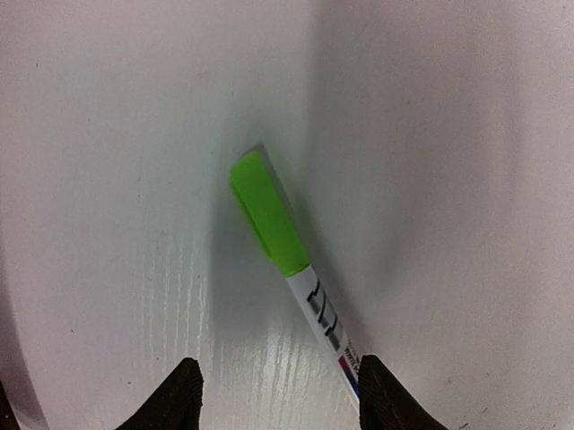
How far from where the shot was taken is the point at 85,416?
0.140 metres

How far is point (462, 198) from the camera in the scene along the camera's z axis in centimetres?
9.8

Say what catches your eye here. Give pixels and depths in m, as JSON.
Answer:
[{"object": "marker", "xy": [270, 225], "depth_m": 0.102}]

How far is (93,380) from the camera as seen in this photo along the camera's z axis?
133mm

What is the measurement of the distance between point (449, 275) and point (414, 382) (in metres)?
0.049

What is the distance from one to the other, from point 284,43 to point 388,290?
0.097 m

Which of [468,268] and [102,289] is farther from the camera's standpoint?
[102,289]

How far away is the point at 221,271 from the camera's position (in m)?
0.113

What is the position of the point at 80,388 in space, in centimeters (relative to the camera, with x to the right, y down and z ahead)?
(-11.8, 10.2, 13.6)

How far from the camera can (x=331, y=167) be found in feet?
0.338

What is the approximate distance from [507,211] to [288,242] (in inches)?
3.32

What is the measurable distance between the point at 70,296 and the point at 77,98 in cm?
9.6

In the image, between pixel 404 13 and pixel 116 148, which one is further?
pixel 116 148

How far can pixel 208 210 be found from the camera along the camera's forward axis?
4.36 inches

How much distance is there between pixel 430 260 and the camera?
102 millimetres

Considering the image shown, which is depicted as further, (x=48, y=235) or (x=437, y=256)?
(x=48, y=235)

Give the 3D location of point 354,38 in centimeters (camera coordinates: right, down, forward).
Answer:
(2.7, -6.4, 9.6)

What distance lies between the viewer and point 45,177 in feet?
0.395
